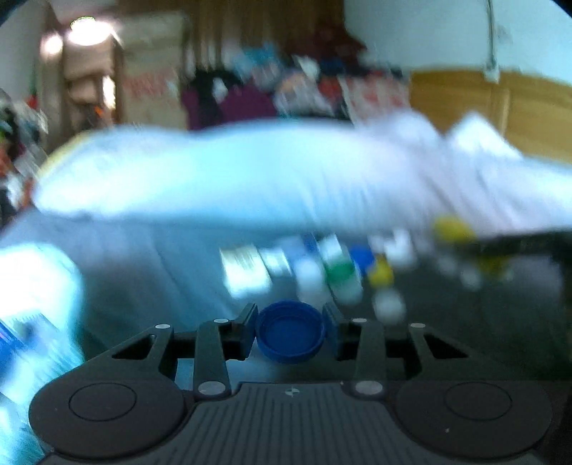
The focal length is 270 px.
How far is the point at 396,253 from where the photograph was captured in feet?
1.369

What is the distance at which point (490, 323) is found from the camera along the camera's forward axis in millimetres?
271

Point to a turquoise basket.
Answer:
(32,322)

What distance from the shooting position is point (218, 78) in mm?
1457

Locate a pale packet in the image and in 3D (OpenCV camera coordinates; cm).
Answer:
(245,270), at (-6.9, 3.5, 38.1)

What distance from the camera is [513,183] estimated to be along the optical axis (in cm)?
45.9

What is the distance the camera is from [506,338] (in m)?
0.243

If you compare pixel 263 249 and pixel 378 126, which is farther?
pixel 378 126

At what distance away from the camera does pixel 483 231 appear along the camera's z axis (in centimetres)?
48.1

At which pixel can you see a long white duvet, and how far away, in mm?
(250, 172), 536 mm

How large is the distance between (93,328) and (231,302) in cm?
18.7

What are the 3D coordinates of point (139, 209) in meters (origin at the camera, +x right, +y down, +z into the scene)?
(-0.372, -0.088, 0.569)

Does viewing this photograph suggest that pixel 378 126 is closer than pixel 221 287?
No

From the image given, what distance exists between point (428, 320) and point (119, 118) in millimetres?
1985

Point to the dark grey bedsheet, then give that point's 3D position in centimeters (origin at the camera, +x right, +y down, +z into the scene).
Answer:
(143,272), at (-23.4, 4.1, 37.2)

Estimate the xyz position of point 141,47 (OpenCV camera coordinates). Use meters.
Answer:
(-0.997, -1.299, 1.176)

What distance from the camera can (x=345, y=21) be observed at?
5.637 feet

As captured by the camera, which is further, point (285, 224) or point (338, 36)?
point (338, 36)

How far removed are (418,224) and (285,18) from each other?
2.107m

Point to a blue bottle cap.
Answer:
(290, 332)

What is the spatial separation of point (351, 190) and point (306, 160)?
0.364 feet

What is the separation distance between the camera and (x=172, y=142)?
30.27 inches
